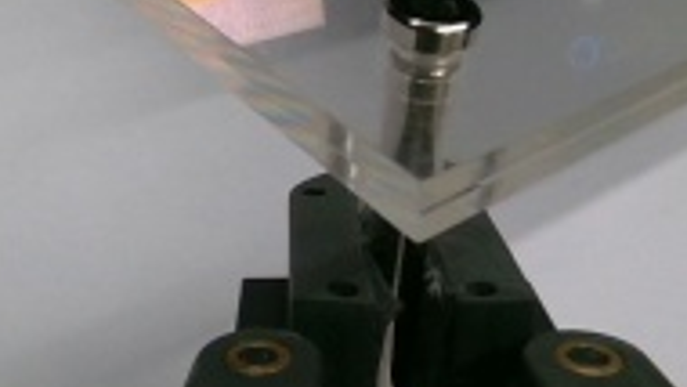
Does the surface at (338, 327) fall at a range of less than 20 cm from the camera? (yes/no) Yes.
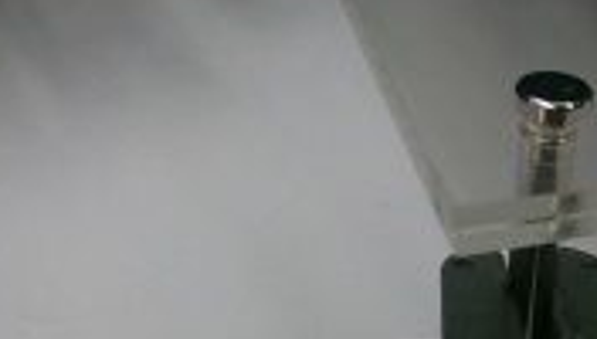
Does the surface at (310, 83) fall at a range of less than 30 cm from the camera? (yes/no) Yes.
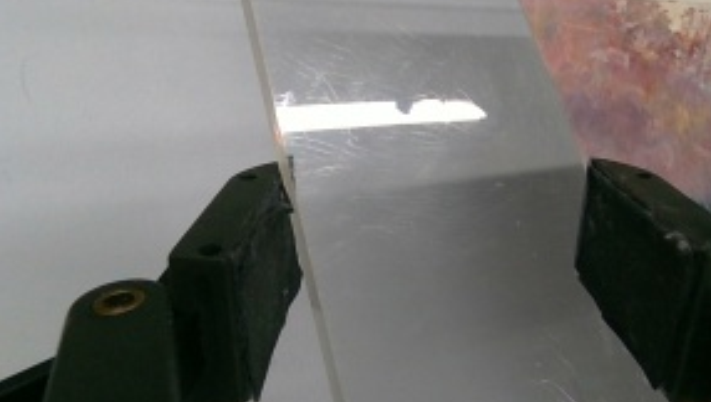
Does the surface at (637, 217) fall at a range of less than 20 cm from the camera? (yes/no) Yes.
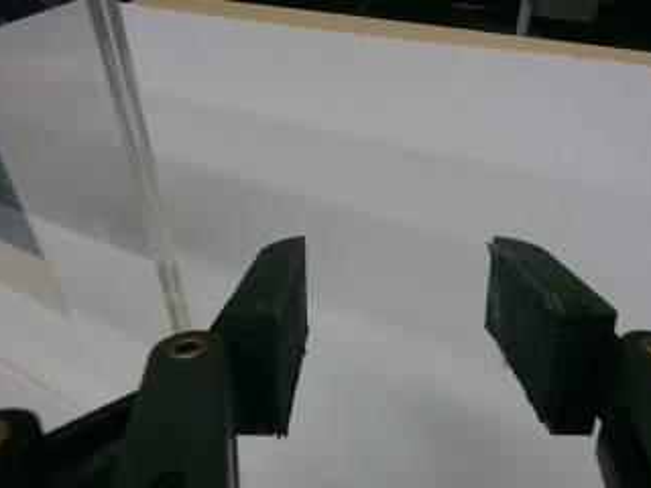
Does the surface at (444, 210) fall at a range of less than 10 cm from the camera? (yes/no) No.
